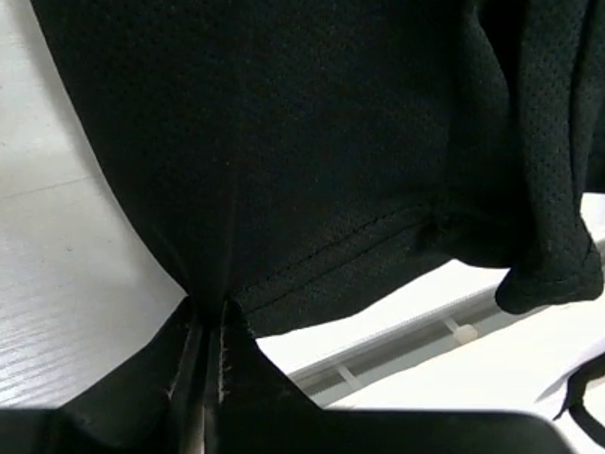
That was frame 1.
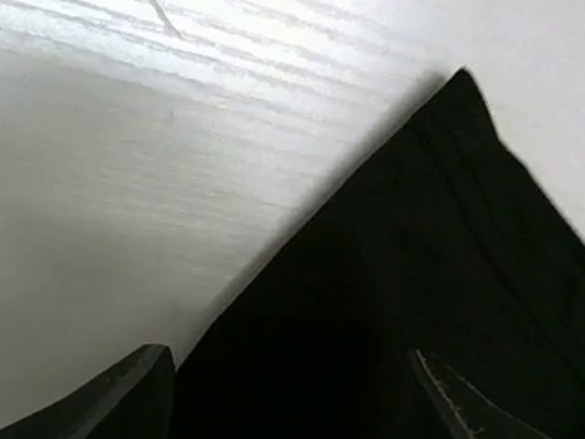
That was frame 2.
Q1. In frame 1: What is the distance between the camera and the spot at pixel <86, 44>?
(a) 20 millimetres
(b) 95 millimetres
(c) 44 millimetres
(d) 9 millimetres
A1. b

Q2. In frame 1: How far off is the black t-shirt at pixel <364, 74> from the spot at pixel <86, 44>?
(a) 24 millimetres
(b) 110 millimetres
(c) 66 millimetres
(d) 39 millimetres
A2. c

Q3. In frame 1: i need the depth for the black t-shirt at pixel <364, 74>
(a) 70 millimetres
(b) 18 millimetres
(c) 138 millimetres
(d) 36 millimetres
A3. c

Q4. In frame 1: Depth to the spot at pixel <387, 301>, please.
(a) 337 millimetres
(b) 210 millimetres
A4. b

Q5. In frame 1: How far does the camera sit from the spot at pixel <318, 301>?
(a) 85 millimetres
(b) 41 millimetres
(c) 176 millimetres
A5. c

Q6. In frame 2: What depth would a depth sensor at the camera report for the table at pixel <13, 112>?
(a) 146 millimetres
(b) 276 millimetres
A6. a

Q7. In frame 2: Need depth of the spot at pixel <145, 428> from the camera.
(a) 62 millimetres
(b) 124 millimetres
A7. b

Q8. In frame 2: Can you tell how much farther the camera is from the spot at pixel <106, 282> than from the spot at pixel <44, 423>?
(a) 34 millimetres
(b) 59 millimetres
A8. b

